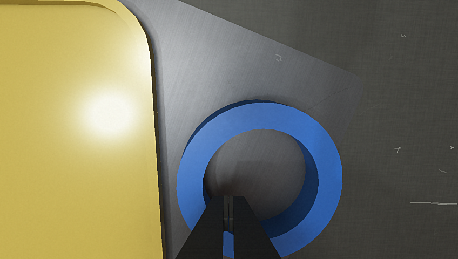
Is the tray at (x=78, y=133) less than 5 centimeters away from the gripper tips or not? Answer yes or no. No
The spot at pixel (x=173, y=7) sideways from the fingers: how far (cm)? A rough figure will do. 4 centimeters left
depth from camera for the roll of tape at (x=312, y=191)
In cm, please. A rough figure will do. Approximately 19 centimeters
Align with the roll of tape at (x=312, y=191): left or right? Right
Lateral offset, tool tip to the spot at pixel (x=63, y=68) (cm)? A rough figure will do. 10 centimeters left
In 3D, how far are the fingertips from the spot at pixel (x=339, y=211) (cm)? A rough figure will do. Approximately 11 centimeters
What's the camera's distance to the spot at pixel (x=173, y=7) (cm)? A rough figure will do. Approximately 17 centimeters
